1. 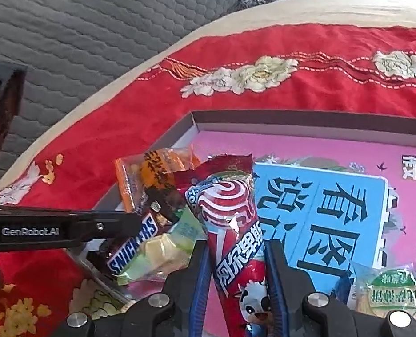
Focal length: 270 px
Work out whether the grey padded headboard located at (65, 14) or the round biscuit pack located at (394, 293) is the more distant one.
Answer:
the grey padded headboard
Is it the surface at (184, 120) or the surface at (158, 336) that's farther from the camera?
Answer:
the surface at (184, 120)
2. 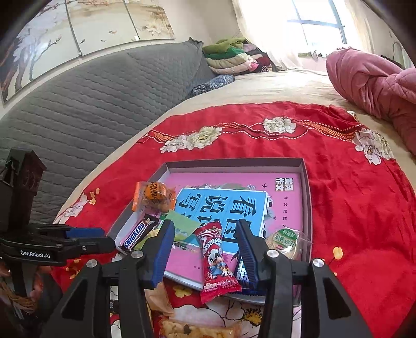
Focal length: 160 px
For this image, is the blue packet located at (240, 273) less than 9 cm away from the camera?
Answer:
no
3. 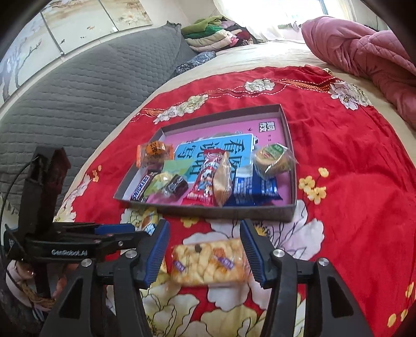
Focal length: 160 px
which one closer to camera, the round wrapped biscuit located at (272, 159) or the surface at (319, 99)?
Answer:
the round wrapped biscuit located at (272, 159)
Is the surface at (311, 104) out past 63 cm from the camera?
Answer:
no
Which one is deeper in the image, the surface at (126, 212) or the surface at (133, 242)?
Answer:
the surface at (126, 212)
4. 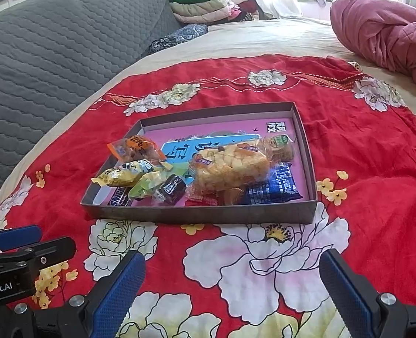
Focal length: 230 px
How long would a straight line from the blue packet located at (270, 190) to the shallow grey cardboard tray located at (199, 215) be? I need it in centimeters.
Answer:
roughly 7.8 cm
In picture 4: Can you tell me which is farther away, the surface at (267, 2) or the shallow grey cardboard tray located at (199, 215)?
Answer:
the surface at (267, 2)
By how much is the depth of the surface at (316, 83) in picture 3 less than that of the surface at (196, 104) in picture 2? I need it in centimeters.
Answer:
53.5 cm
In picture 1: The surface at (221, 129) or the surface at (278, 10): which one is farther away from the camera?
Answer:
the surface at (278, 10)
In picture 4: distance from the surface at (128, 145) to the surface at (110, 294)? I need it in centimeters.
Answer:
roughly 28.8 cm
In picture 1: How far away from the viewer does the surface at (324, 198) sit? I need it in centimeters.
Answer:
roughly 20.1 cm
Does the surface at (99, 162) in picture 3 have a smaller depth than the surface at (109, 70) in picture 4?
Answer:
yes
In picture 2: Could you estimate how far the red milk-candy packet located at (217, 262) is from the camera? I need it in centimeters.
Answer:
roughly 14.8 cm
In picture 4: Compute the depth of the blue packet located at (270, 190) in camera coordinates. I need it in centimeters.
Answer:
roughly 22.6 cm
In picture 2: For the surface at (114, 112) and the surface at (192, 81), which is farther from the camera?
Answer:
the surface at (192, 81)
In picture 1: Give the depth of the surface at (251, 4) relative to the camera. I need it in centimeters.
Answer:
roughly 103.3 cm
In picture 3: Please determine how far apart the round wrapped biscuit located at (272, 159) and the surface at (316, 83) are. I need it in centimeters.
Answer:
roughly 35.8 cm
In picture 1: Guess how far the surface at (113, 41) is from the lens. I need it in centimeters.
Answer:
roughly 74.3 cm
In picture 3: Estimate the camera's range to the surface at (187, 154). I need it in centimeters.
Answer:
roughly 31.5 cm
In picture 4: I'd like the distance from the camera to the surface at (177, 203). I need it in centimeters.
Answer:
roughly 27.7 cm
